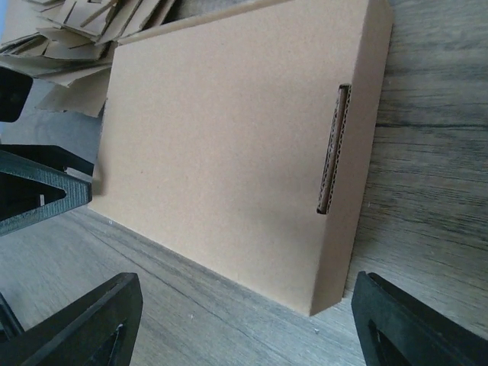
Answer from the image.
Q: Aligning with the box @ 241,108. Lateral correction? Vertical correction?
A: 0.1 inches left and 1.7 inches up.
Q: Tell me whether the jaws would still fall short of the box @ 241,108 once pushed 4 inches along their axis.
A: No.
